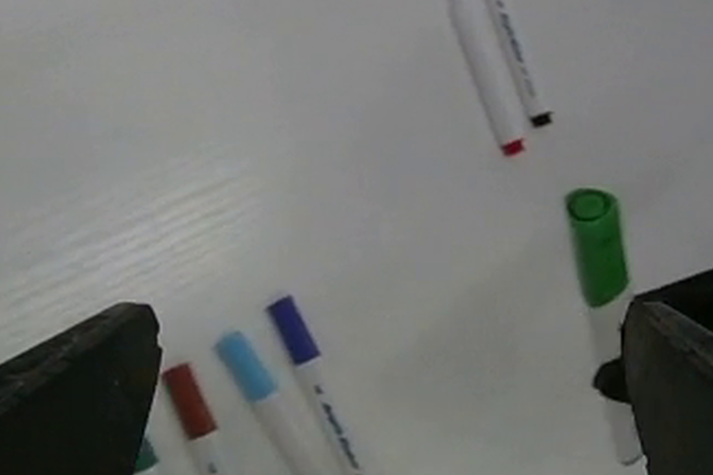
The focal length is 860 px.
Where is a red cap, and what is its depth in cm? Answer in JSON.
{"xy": [184, 395], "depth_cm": 34.7}
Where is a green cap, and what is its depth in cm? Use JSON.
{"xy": [593, 211], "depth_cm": 18.5}
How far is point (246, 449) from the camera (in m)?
0.358
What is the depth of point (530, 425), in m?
0.451
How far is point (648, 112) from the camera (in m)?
0.586
